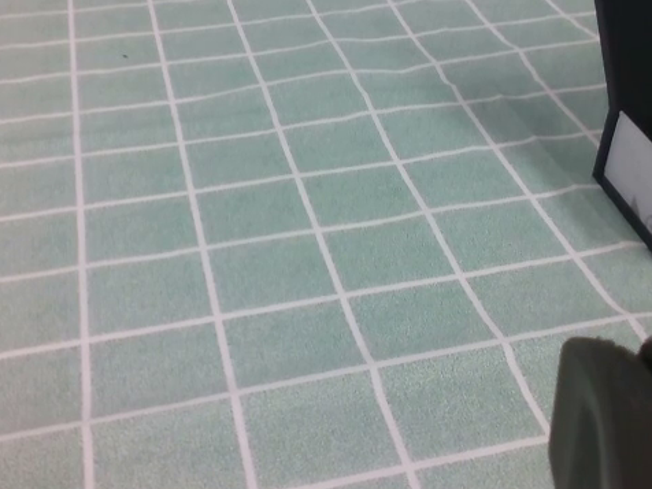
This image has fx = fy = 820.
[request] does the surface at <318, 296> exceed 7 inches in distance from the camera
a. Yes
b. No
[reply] a
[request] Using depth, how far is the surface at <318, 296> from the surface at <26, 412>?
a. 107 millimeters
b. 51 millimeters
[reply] a
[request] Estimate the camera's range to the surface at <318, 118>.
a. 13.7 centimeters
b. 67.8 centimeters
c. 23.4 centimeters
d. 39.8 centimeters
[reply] d
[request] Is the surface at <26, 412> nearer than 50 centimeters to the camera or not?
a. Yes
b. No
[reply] a
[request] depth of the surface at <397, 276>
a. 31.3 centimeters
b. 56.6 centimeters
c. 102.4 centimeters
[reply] a
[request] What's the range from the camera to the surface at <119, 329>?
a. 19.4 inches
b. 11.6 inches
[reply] b
